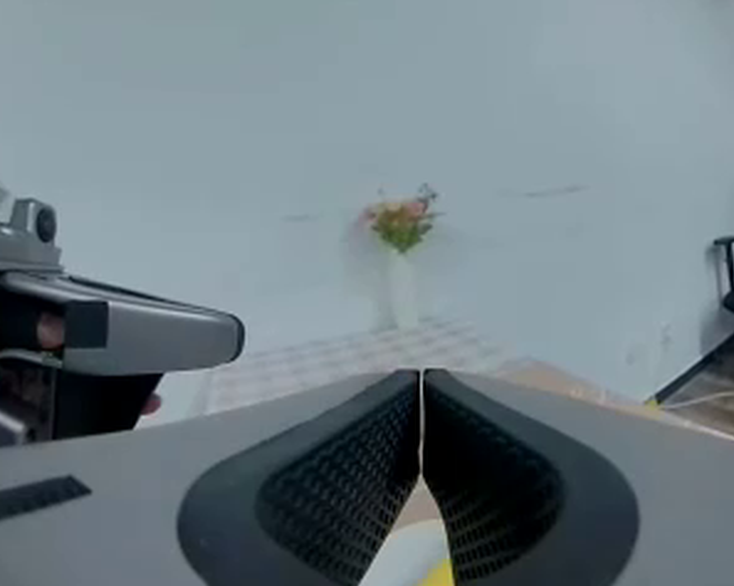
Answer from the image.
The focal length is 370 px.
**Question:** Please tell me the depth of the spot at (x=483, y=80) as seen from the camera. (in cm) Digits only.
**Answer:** 93.8

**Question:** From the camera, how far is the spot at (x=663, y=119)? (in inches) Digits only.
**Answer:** 46.3

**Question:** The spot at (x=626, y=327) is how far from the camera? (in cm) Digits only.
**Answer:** 129.5

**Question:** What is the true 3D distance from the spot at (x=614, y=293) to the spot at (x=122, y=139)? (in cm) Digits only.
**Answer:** 160.7

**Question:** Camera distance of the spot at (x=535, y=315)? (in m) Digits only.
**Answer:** 1.141

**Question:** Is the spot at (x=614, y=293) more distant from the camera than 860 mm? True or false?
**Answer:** true

